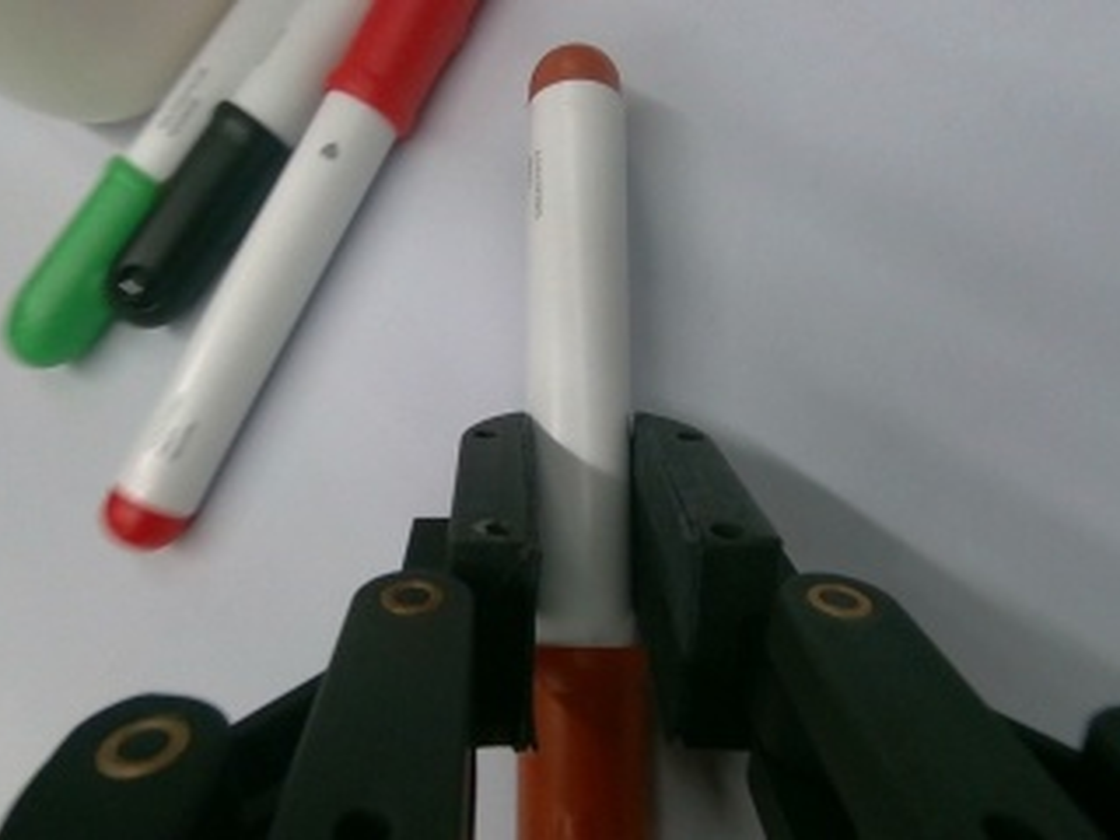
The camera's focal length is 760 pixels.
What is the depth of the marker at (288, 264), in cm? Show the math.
Actual span: about 1.5 cm
Endpoints: (245, 240), (315, 280)
Span in the image = sqrt((315 - 245)^2 + (280 - 240)^2) = 81 px
Distance from the camera = focal length * actual span / span in the image = 760 * 1.5 / 81 = 14.1 cm
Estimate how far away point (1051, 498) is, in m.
0.10
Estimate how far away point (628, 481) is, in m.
0.09
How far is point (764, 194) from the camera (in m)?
0.12
